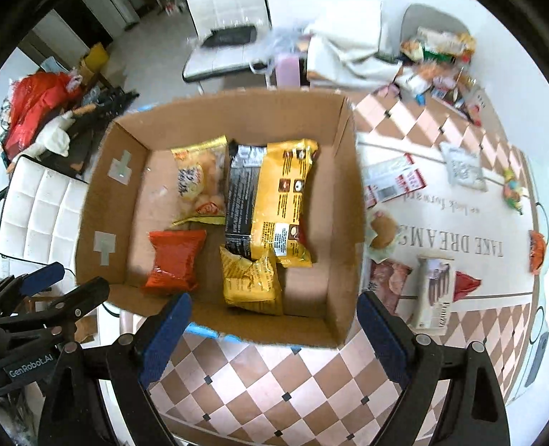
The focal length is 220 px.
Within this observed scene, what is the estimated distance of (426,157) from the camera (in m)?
0.291

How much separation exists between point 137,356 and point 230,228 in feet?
0.666

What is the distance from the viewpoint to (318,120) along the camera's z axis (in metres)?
0.249

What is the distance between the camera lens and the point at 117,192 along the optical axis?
27.9 cm

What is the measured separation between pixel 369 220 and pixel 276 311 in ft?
0.548

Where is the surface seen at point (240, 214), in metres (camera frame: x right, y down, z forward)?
(-0.040, -0.010, 0.257)

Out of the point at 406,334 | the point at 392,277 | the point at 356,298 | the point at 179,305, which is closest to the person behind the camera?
the point at 406,334

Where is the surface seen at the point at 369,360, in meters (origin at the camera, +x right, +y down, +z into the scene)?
(0.131, 0.187, 0.240)

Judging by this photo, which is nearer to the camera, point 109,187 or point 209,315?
point 209,315

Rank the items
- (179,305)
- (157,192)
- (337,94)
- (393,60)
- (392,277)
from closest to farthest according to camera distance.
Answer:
1. (179,305)
2. (337,94)
3. (392,277)
4. (157,192)
5. (393,60)

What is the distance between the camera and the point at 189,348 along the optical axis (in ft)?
0.881

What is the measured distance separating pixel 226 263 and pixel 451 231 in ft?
1.089

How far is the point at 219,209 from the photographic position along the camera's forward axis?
0.276 meters

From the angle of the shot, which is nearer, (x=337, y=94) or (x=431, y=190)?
(x=337, y=94)

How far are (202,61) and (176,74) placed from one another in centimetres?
84.3

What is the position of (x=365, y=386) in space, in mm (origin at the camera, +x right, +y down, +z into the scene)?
(131, 231, 230)

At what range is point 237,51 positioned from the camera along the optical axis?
0.771 meters

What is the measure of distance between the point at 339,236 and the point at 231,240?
124mm

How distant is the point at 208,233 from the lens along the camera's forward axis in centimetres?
29.2

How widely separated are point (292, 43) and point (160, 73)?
1.418m

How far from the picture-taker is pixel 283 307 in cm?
26.1

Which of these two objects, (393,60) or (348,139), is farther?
(393,60)

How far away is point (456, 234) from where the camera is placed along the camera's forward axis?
261 millimetres
